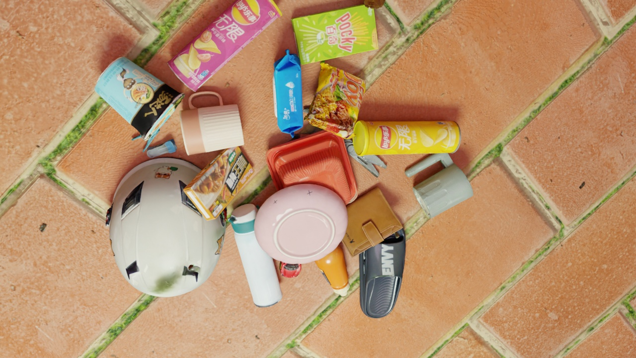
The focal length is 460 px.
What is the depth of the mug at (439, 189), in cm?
99.7
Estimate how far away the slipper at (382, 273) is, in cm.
104.1
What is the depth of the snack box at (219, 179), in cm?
86.3
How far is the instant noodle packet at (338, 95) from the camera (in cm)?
88.1
